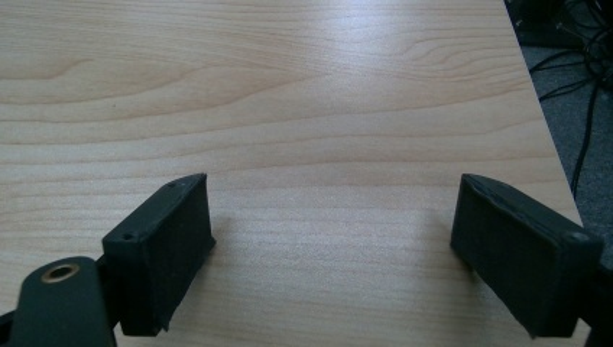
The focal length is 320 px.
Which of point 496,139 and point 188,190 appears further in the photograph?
point 496,139

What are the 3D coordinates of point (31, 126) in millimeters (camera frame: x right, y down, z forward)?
(-110, -19, 125)

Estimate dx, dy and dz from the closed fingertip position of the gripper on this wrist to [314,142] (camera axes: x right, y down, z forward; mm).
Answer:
(-6, -18, 9)

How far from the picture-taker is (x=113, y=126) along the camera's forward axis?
0.125 m

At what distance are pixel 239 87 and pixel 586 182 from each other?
1.168 metres

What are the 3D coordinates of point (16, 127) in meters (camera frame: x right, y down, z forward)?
(-0.115, -0.018, 0.125)

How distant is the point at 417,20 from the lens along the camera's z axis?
0.513 feet

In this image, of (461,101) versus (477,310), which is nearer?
(477,310)

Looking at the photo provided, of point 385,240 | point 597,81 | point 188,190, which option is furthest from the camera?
point 597,81

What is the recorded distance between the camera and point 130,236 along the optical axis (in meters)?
0.061

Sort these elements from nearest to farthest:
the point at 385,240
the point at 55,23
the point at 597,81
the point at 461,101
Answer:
the point at 385,240 → the point at 461,101 → the point at 55,23 → the point at 597,81

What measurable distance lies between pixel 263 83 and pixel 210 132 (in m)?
0.032

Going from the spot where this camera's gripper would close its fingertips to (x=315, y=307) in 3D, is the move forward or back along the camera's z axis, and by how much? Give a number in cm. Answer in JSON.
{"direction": "back", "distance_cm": 1.9}

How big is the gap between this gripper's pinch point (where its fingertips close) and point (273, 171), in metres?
0.022

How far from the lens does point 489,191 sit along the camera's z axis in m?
0.077

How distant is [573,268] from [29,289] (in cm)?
9.9

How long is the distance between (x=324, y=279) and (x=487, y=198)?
51mm

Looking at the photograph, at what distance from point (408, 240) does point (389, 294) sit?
0.019 m

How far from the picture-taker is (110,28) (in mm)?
153

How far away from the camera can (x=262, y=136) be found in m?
0.123

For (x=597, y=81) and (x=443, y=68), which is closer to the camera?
(x=443, y=68)

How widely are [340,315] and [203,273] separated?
0.144ft

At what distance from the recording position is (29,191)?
0.111m

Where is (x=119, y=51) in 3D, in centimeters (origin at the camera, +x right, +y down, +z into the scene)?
(-8.7, -5.7, 14.5)

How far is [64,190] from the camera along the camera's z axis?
0.112 m

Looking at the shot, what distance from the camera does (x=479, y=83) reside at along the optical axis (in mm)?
136

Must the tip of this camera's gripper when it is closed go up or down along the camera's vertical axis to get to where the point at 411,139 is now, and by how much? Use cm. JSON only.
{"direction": "up", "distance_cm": 2.0}
